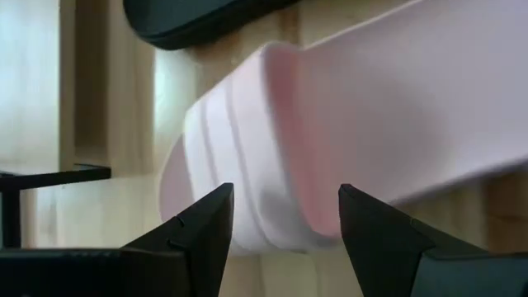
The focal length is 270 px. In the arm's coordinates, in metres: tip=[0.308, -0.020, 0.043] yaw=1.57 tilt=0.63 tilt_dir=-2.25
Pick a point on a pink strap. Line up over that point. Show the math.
Pink strap: at (280, 157)
Spot straight below the gripper: (334, 183)
Gap right in the picture ≈ -0.011 m
Gap up in the picture ≈ 0.017 m
Picture right, in the arm's axes = (cos(yaw), sin(yaw)) = (cos(1.57), sin(1.57)) = (0.001, 1.000)
Picture up, in the arm's axes = (-sin(yaw), cos(yaw)) = (-1.000, 0.001)
Move = gap right × picture right + gap up × picture up = -0.011 × (0.001, 1.000) + 0.017 × (-1.000, 0.001) = (-0.017, -0.011) m
Goal = tip + move = (0.308, -0.020) + (-0.017, -0.011) = (0.291, -0.031) m
Distance to move = √((-0.017)² + (-0.011)²) = 0.02025 m
Already lined up (within 0.02 m)? 0.02025 ≥ 0.02, so no
